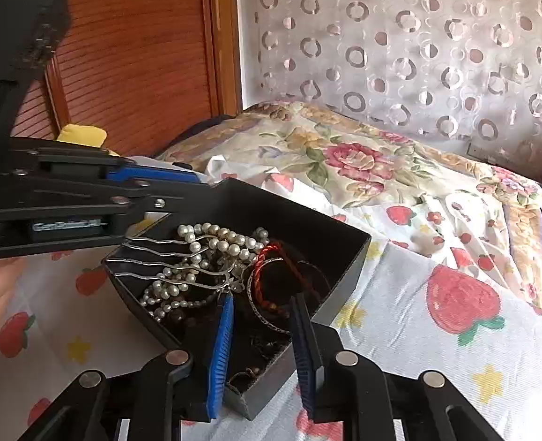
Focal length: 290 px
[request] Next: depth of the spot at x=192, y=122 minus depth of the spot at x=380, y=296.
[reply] 958 mm more distance.
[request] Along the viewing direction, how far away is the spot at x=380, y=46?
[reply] Approximately 1505 mm.
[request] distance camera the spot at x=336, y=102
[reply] 1890 mm.
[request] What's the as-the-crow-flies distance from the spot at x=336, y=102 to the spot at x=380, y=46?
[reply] Roughly 527 mm.
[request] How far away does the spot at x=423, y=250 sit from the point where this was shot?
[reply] The spot at x=423, y=250 sits about 587 mm away.
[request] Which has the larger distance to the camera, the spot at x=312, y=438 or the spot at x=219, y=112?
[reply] It would be the spot at x=219, y=112.
